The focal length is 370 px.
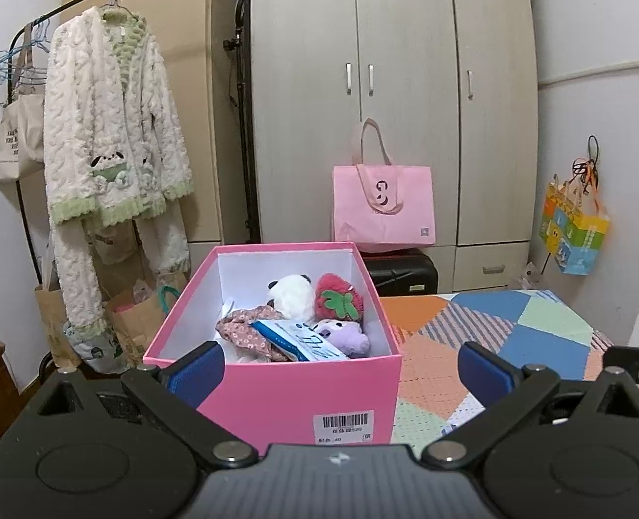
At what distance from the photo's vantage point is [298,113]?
1102mm

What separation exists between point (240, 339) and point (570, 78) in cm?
128.6

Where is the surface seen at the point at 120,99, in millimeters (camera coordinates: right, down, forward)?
(-566, -448, 849)

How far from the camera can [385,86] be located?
1082mm

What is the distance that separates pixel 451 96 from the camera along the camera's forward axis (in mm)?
1098

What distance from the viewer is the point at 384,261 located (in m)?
1.101

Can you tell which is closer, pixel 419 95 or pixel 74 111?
pixel 74 111

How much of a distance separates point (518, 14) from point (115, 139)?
1.420m

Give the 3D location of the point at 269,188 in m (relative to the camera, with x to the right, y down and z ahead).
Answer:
(-0.165, -0.233, 1.179)

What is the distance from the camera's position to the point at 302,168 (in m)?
1.162

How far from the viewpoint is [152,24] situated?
1.042 m

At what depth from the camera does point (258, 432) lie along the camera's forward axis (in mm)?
278

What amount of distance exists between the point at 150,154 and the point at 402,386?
3.339 ft

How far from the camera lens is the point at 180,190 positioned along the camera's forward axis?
1.120 metres

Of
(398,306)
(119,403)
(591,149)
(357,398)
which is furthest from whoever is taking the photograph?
(591,149)

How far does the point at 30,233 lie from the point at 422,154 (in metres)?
1.537

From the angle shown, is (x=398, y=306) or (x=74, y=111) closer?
(x=398, y=306)

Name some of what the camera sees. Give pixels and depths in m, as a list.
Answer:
- colourful bag (574,232): 0.859 m
- wardrobe (392,104): 1.104 m
- red strawberry plush (337,295): 0.430 m
- pink box (279,398): 0.264 m
- black suitcase (402,273): 1.059 m
- fluffy robe (108,153): 0.825 m
